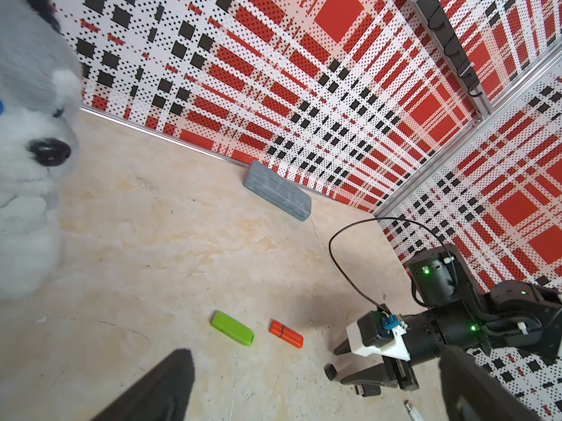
Q: How far from the camera would you say point 236,67 is?
[A] 108.1 centimetres [B] 23.3 centimetres [C] 10.8 centimetres [D] 50.2 centimetres
A: D
Q: what is distance between point 248,368 and point 423,222
[A] 7.8 centimetres [B] 74.0 centimetres [C] 34.9 centimetres [D] 16.5 centimetres
A: B
Q: Which is nearer to us in this shot, point 210,63 or point 479,316?
[A] point 479,316 [B] point 210,63
A: A
Q: How far are point 236,67 and point 207,38 from each other?
[A] 4.4 centimetres [B] 6.3 centimetres
A: B
Q: Does point 33,9 appear deeper in the image than point 248,368?
[A] No [B] Yes
A: A
Q: Depth of point 423,222 from the viewer?
[A] 121.7 centimetres [B] 55.9 centimetres [C] 82.5 centimetres
A: C
Q: Give me the range from the camera to point 207,38.
[A] 27.9 centimetres [B] 17.0 centimetres [C] 45.8 centimetres [D] 75.1 centimetres
A: C
Q: What is the Euclidean distance between point 479,316 and point 210,63?
[A] 38.3 centimetres [B] 56.2 centimetres
A: B
